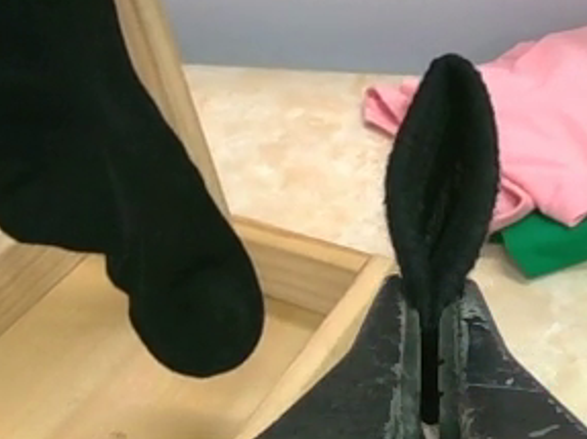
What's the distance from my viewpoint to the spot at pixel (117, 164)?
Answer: 31.1 centimetres
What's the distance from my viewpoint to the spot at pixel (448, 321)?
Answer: 12.1 centimetres
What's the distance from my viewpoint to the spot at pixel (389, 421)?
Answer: 8.8 centimetres
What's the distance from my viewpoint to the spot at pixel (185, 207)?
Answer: 33.5 centimetres
